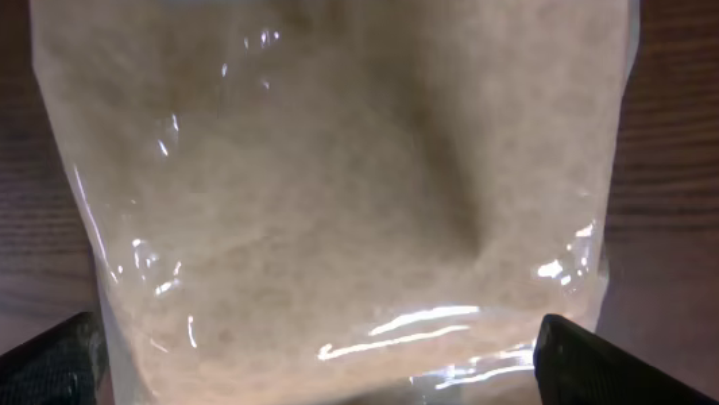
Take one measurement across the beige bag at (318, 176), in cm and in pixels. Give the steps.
Actual size ≈ 12.6 cm
Edge pixels: (69, 176), (609, 176)
Size in the image = 609 - 69 = 540 px
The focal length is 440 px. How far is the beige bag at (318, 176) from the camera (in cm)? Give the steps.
Distance = focal length · actual size / size in the image = 440 · 12.6 / 540 = 10.3 cm
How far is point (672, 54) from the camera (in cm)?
11.9
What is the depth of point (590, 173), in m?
0.11
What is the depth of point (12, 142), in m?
0.11
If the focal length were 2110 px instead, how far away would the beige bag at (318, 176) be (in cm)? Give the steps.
Distance = focal length · actual size / size in the image = 2110 · 12.6 / 540 = 49.2 cm
